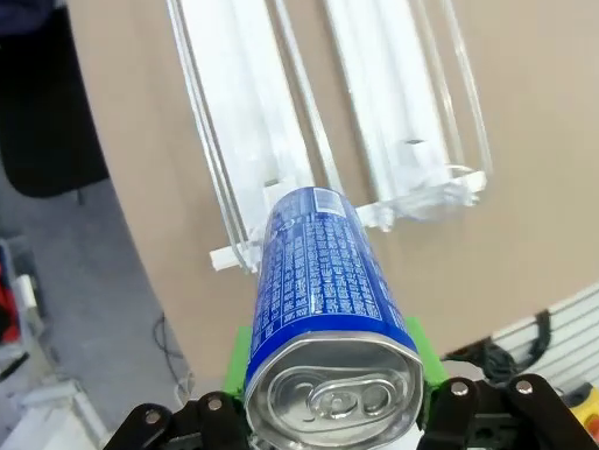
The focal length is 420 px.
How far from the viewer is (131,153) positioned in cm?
33.4

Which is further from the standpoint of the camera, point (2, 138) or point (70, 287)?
point (70, 287)

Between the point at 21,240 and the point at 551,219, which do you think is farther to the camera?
the point at 21,240

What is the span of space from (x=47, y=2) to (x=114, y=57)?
0.498 m

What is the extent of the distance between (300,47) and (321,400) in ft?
0.939

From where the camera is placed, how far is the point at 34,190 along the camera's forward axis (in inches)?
32.38

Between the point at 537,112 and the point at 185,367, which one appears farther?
the point at 185,367

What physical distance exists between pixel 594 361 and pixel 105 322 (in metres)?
1.372

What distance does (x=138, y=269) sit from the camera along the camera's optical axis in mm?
1273

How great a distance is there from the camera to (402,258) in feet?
1.212

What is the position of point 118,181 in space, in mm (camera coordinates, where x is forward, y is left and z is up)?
(339, 155, 36)

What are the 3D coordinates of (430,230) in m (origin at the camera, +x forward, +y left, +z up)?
(0.367, -0.117, -0.005)

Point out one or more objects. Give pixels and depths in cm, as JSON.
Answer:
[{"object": "blue-and-white can", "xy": [331, 323], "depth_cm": 10.8}]

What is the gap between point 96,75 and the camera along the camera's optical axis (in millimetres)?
317

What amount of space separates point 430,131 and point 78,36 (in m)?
0.316

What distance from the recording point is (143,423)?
0.308 feet

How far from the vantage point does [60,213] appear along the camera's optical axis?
48.22 inches

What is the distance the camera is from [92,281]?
1274 mm
